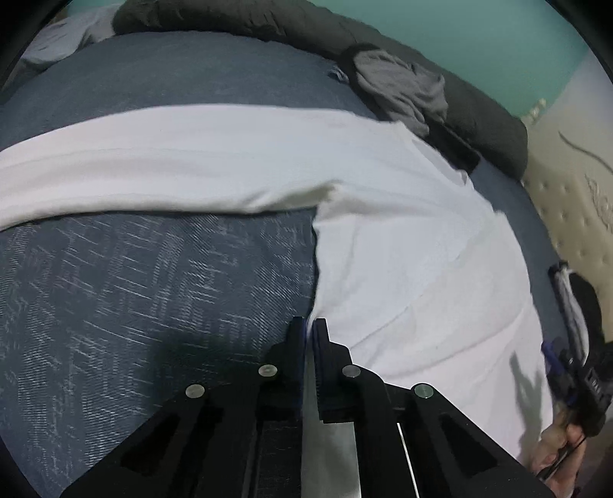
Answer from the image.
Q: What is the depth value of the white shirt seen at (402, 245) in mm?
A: 192 millimetres
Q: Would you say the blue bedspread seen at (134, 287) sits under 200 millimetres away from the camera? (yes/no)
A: yes
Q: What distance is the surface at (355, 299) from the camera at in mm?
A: 149 millimetres
